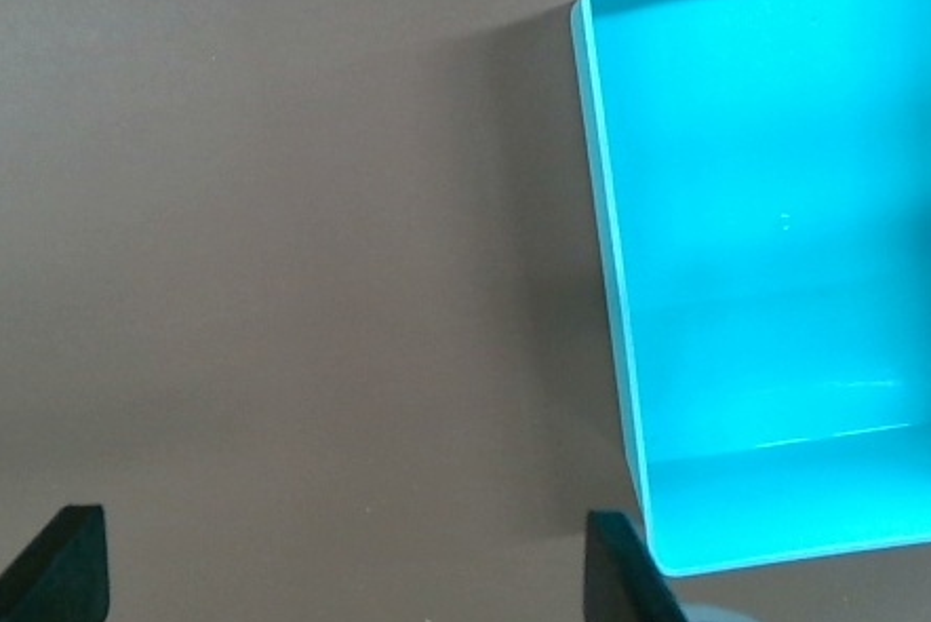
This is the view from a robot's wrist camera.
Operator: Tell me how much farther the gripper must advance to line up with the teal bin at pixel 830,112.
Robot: 325 mm
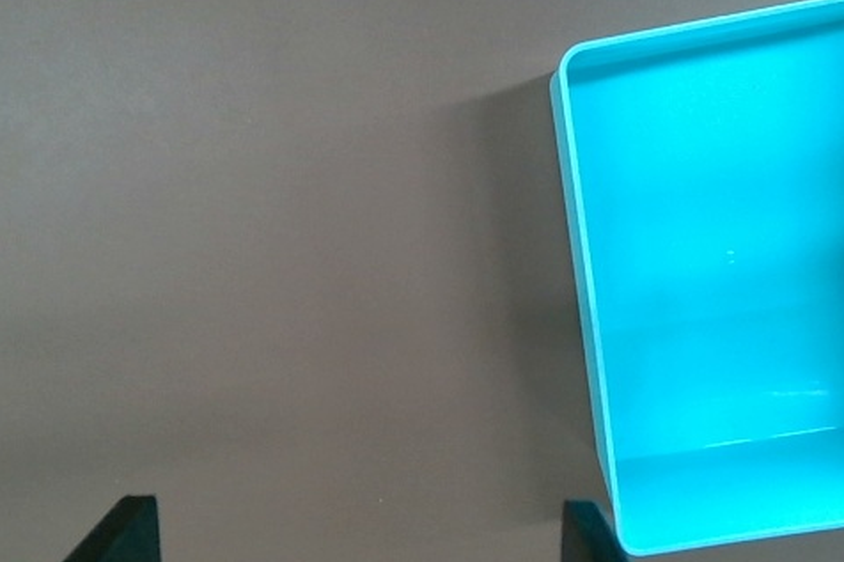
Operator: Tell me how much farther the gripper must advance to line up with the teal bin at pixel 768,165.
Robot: 325 mm
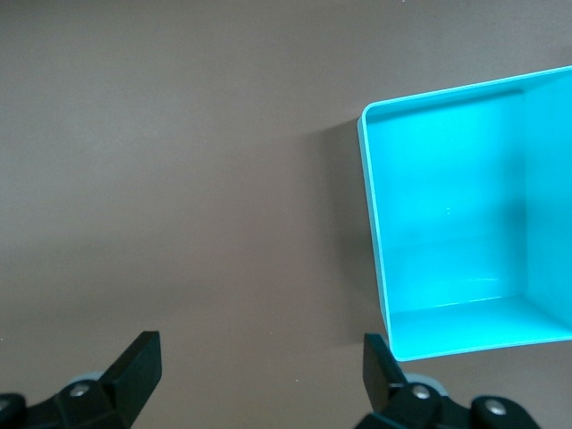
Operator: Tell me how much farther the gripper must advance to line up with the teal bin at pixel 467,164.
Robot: 325 mm
